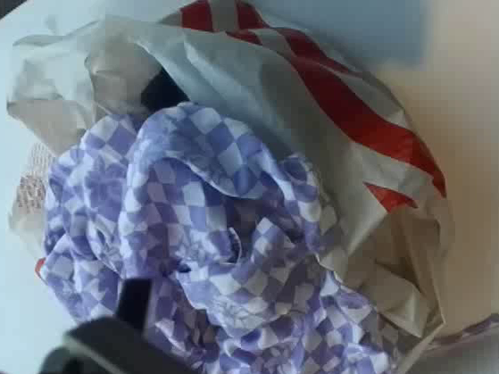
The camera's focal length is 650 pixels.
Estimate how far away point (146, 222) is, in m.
0.39
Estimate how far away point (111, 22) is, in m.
0.38
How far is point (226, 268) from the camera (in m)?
0.37
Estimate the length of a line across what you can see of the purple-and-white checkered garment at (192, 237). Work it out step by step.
Real size ≈ 28.2 cm
Endpoints: (51, 167), (395, 338)
Size in the image = √((395 - 51)² + (338 - 167)²) = 384 px
